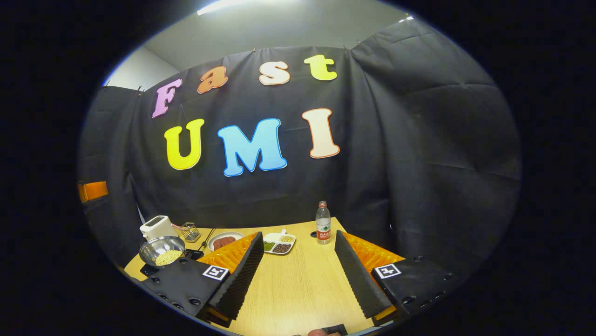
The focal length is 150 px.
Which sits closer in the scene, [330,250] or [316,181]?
[330,250]

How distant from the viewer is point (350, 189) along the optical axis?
0.850 meters

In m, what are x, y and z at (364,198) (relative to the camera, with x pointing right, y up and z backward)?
(0.386, -0.175, -0.810)

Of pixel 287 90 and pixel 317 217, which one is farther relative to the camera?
pixel 287 90

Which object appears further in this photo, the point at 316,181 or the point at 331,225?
the point at 316,181

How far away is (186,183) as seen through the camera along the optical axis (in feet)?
2.421

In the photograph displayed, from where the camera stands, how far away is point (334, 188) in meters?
0.862

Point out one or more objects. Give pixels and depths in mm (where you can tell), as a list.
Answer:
- pale wooden worktop (298, 284): 354 mm
- thinner strip (219, 6)

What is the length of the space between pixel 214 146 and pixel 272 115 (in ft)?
1.267

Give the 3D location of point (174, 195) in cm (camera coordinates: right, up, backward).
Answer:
(-83.6, -17.8, -73.0)

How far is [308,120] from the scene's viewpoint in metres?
0.795

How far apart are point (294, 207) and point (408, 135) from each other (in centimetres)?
76.5

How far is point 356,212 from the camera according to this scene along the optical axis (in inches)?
33.30

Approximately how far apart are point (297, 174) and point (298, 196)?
14.0 cm

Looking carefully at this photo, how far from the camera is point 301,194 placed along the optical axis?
84.4cm

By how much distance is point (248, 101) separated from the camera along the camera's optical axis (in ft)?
2.424

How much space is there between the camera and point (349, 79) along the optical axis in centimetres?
78.6

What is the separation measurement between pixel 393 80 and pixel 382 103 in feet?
0.634
